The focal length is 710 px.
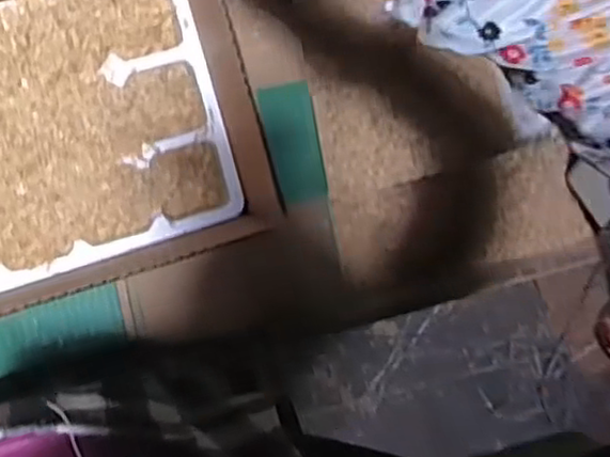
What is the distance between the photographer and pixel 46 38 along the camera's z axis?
1.508 feet

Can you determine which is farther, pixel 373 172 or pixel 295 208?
pixel 373 172

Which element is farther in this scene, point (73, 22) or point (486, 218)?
point (486, 218)

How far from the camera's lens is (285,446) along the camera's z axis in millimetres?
321

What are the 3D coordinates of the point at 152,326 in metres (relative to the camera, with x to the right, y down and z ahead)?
(-0.130, 0.083, 0.592)

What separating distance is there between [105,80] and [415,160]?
326 millimetres

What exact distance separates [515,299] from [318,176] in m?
1.08

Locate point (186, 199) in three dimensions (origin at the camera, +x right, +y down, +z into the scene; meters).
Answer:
(-0.087, -0.021, 0.513)

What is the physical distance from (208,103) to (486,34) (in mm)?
236

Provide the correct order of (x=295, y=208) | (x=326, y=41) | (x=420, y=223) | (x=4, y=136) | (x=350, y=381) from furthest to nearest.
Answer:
1. (x=350, y=381)
2. (x=420, y=223)
3. (x=326, y=41)
4. (x=295, y=208)
5. (x=4, y=136)

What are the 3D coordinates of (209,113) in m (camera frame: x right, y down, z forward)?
(-0.068, -0.082, 0.503)

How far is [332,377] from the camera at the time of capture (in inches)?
59.91

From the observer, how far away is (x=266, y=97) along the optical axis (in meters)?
0.58

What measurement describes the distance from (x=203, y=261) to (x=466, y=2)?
336 mm

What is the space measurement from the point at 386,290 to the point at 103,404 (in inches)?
19.52

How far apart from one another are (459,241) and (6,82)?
0.51 m

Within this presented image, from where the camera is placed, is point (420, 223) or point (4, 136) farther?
point (420, 223)

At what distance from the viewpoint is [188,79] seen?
499 millimetres

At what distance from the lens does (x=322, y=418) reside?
4.998 feet

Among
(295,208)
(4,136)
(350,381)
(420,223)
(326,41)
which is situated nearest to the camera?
(4,136)

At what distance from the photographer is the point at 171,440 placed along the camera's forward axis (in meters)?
0.32

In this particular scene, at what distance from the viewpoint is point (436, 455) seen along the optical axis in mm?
1623

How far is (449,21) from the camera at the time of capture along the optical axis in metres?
0.32
